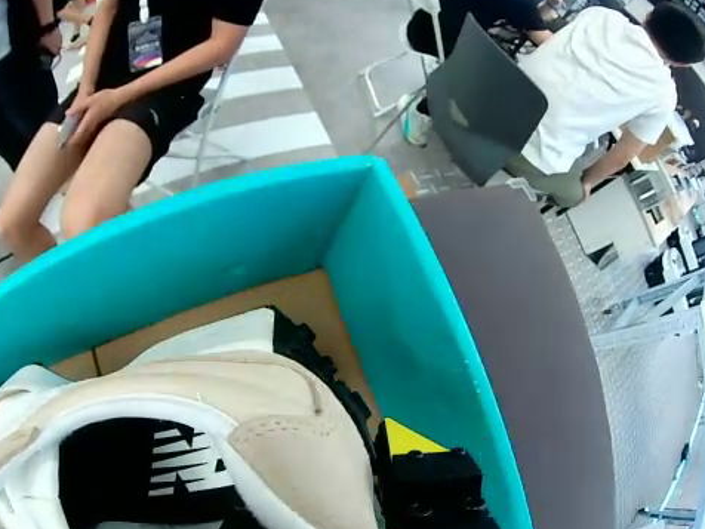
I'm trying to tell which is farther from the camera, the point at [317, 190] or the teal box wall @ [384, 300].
the teal box wall @ [384, 300]
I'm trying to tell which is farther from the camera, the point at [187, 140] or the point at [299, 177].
the point at [187, 140]
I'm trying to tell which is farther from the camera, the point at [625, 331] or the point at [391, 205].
the point at [625, 331]
